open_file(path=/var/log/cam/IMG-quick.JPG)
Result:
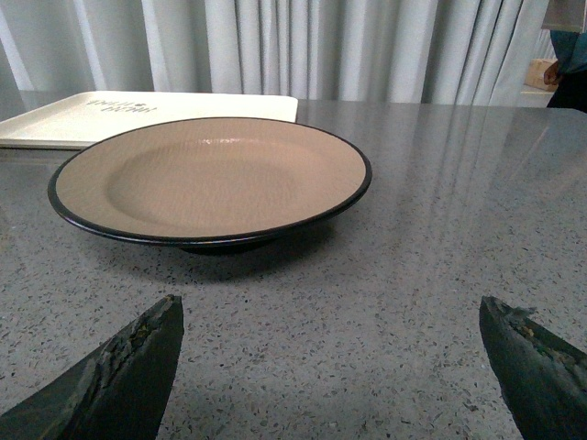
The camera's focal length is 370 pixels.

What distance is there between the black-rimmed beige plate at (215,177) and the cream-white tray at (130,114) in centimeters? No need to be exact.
35 centimeters

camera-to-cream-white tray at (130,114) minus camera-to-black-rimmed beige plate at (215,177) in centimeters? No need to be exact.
26 centimeters

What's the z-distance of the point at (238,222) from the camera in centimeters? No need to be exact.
25 centimeters

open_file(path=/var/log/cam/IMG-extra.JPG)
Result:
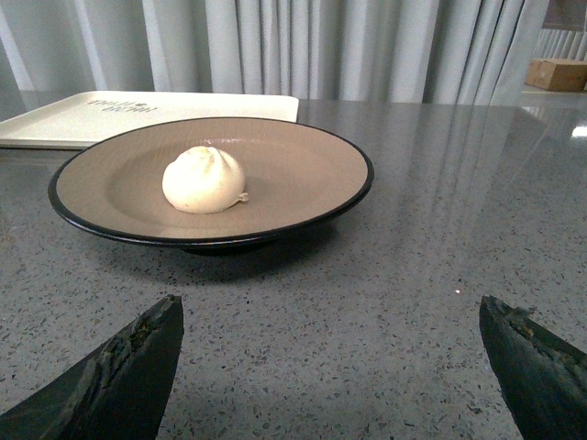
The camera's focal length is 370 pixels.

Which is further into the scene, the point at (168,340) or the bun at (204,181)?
the bun at (204,181)

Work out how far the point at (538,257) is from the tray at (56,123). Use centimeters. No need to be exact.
60 centimeters

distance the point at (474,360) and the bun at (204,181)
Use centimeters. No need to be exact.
18 centimeters

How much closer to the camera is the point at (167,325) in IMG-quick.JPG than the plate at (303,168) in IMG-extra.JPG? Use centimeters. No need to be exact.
22 centimeters

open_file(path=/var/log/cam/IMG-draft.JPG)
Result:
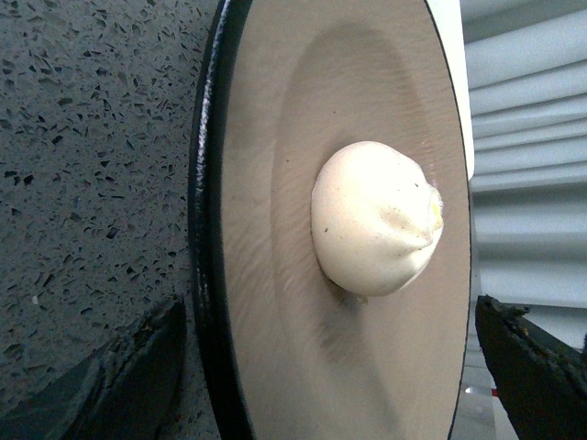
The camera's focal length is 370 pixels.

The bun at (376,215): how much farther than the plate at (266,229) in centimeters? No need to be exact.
3 centimeters

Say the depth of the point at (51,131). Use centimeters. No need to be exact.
8 centimeters

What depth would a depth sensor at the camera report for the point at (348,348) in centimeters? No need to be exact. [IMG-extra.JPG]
18 centimeters

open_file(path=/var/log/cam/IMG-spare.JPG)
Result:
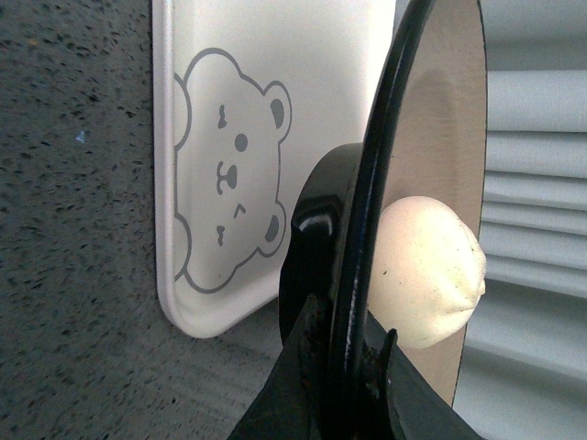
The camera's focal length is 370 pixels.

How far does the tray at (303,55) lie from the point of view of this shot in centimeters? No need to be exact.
22 centimeters

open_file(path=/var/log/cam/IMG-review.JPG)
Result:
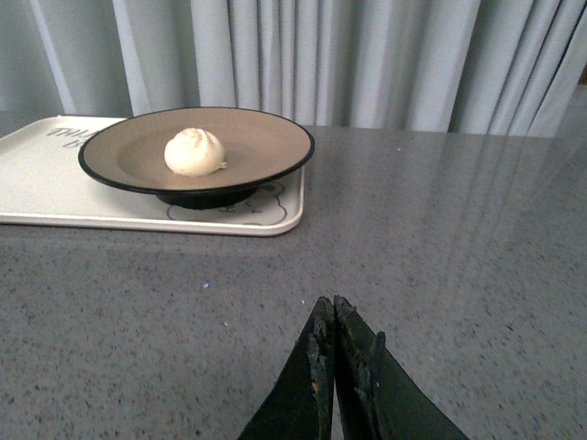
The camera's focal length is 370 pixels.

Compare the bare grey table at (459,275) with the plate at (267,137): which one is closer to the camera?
the bare grey table

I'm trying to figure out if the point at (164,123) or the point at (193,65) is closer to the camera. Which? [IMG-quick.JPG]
the point at (164,123)

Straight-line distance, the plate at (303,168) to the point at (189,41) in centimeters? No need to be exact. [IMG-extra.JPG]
49 centimeters

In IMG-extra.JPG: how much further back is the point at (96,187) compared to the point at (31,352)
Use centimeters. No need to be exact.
6 centimeters

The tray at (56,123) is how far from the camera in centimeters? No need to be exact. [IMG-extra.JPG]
52 centimeters

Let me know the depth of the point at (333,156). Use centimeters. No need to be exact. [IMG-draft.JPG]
13 centimeters

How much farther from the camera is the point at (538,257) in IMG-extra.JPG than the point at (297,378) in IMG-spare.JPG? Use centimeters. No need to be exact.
19 centimeters

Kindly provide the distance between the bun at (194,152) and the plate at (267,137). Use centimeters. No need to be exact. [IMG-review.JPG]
10 centimeters

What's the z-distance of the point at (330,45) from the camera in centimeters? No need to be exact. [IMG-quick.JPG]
66 centimeters

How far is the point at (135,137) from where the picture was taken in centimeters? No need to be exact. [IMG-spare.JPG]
13 centimeters

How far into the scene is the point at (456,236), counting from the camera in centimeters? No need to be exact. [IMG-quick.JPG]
28 centimeters

